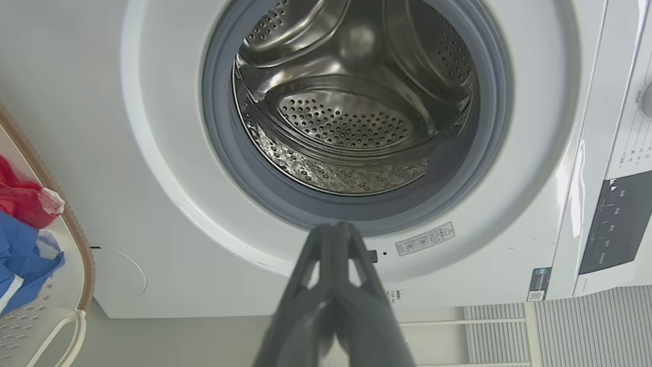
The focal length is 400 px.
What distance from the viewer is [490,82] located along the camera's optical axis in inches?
16.17

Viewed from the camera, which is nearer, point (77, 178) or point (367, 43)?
point (77, 178)

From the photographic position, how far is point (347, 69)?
807 mm

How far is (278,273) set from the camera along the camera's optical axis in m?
0.566

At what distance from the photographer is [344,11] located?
750mm

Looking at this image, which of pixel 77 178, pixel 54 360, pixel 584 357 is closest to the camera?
pixel 54 360

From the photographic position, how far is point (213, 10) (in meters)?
0.411

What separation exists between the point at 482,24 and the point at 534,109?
10.9 cm

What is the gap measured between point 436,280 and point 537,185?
187mm

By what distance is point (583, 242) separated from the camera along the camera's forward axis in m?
0.488

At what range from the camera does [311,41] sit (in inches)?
30.83

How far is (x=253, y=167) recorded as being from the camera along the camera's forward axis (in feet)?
1.675

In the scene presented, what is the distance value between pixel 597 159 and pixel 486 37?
0.191m

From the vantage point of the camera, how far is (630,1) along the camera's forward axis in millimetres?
347

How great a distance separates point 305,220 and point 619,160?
0.386 m

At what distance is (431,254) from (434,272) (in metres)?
0.025

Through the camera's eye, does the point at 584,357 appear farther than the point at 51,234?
Yes

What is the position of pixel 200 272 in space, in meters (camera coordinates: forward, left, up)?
(0.586, 0.184, -0.131)

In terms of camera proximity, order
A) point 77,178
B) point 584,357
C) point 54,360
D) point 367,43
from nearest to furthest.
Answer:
point 54,360, point 77,178, point 367,43, point 584,357

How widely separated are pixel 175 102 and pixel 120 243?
9.48 inches

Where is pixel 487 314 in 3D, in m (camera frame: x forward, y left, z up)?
(1.772, -0.750, -0.615)

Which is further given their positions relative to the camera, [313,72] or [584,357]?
[584,357]

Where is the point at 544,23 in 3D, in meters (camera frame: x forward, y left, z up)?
(0.375, -0.210, 0.154)
